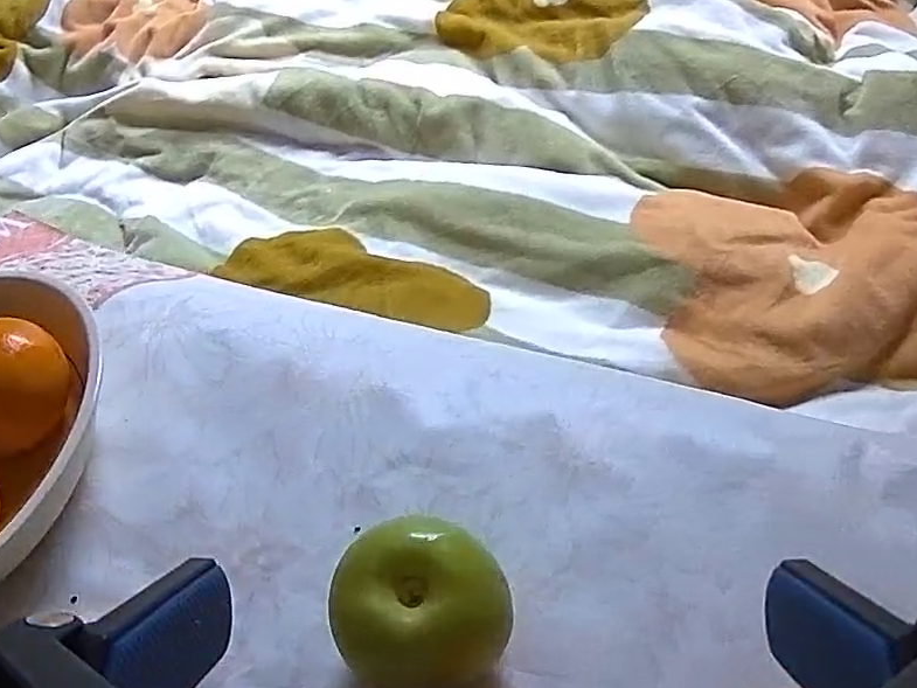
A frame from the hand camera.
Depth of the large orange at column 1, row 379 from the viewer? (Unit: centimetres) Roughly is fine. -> The large orange at column 1, row 379 sits about 31 centimetres away.
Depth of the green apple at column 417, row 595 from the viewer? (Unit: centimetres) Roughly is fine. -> The green apple at column 417, row 595 sits about 24 centimetres away.
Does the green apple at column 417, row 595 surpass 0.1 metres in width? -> no
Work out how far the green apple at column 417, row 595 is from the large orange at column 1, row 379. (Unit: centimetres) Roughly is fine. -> Roughly 20 centimetres.
